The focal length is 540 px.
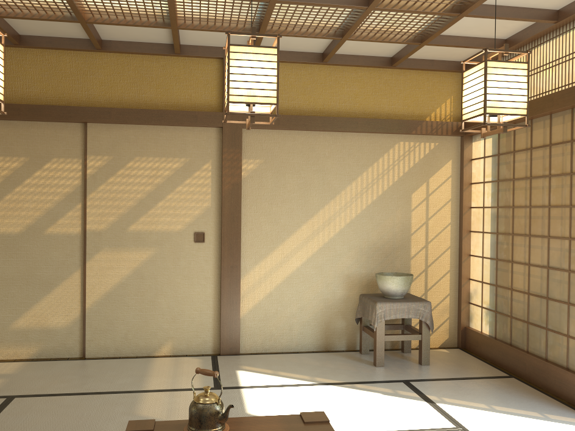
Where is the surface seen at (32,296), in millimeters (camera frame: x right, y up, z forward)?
(-2394, -764, 5058)

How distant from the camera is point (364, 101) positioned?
554 centimetres

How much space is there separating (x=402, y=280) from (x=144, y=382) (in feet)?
8.00

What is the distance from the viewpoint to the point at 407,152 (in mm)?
5619

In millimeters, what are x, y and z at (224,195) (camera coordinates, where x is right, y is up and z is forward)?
(-612, 198, 5238)

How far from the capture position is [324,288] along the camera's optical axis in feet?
18.0

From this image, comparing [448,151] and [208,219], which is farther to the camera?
[448,151]

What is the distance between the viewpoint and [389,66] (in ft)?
18.1

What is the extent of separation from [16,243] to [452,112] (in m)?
4.53

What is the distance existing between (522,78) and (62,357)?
459cm

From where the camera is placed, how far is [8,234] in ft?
16.5

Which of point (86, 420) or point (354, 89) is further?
point (354, 89)

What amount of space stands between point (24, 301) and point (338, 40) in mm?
3755

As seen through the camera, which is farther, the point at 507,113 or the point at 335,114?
the point at 335,114

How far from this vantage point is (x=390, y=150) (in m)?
5.59

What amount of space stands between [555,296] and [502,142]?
1556 millimetres

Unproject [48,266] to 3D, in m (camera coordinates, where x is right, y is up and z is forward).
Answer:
(-2.25, -0.48, 5.08)

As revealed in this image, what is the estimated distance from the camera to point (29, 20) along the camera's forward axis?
455 centimetres

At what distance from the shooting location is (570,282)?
4.15m

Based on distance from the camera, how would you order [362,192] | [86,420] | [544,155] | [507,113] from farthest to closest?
[362,192] → [544,155] → [86,420] → [507,113]

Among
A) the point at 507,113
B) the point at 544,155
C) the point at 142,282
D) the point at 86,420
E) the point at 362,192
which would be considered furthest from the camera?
the point at 362,192

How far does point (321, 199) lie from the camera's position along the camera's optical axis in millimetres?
5474

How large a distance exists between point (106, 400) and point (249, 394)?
1050 millimetres
